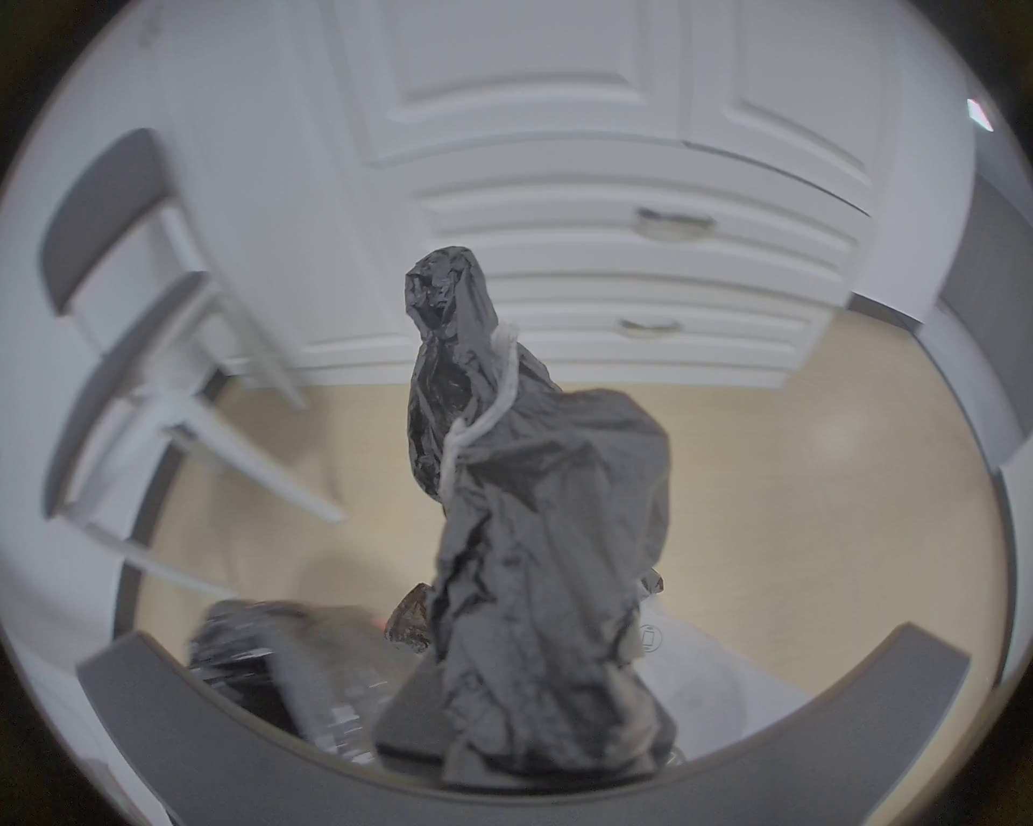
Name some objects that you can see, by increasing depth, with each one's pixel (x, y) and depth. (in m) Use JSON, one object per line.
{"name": "white drawer cabinet", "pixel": [584, 206], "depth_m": 0.305}
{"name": "white drawer cabinet", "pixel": [626, 329], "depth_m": 0.468}

